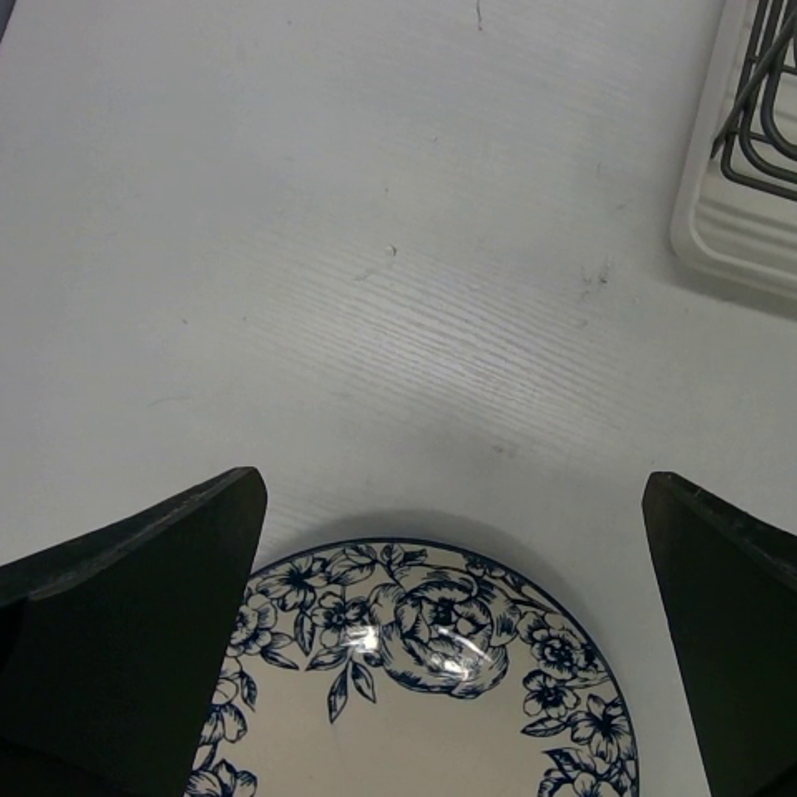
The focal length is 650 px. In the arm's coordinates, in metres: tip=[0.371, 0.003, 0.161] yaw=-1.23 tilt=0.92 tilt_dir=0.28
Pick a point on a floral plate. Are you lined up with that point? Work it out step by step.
Floral plate: pixel (394, 664)
Spot straight below the gripper: (441, 458)
Offset right in the image ≈ -0.020 m
Offset up in the image ≈ -0.090 m
Image right, in the arm's axes = (cos(yaw), sin(yaw)) = (cos(-1.23), sin(-1.23)) = (0.334, -0.942)
Image up, in the arm's axes = (-sin(yaw), cos(yaw)) = (0.942, 0.334)
Move = offset right · image right + offset up · image up = -0.020 · (0.334, -0.942) + (-0.090) · (0.942, 0.334) = (-0.091, -0.011) m
Target = tip + move = (0.371, 0.003) + (-0.091, -0.011) = (0.280, -0.008) m
Distance to move = √((-0.091)² + (-0.011)²) = 0.092 m
Lined up (within 0.02 m)? 0.092 ≥ 0.02, so no
